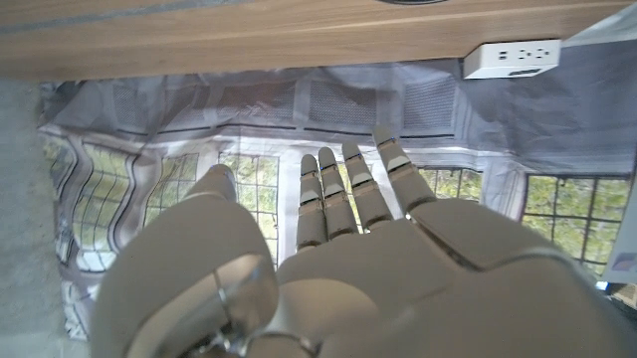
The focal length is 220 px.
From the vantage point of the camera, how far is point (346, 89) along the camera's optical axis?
0.56 metres

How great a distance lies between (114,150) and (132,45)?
37.4 cm

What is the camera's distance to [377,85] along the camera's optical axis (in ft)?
1.84

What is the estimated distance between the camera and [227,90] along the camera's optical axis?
599 millimetres

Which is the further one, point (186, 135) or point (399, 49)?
point (186, 135)

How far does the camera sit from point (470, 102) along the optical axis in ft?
1.64

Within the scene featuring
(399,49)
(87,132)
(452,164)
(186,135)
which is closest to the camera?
(399,49)

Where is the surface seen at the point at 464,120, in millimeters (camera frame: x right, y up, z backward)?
(346, 135, -507)

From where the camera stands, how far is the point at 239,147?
566mm

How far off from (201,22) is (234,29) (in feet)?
0.18

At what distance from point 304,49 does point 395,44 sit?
0.19m

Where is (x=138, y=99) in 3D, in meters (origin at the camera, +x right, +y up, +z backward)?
(-0.545, 0.243, -0.691)

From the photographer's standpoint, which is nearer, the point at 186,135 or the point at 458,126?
the point at 458,126

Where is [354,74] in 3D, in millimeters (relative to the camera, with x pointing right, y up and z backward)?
(106, 260, -564)

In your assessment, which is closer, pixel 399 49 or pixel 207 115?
pixel 399 49

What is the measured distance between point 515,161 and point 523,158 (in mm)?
17

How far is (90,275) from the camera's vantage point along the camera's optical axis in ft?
2.32

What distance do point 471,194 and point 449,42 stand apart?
320mm

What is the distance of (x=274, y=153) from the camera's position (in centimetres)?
55.4

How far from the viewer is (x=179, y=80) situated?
25.44 inches

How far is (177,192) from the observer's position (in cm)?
59.4

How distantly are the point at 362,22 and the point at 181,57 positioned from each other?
420mm

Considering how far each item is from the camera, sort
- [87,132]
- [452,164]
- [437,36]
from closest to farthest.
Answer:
[437,36] < [452,164] < [87,132]
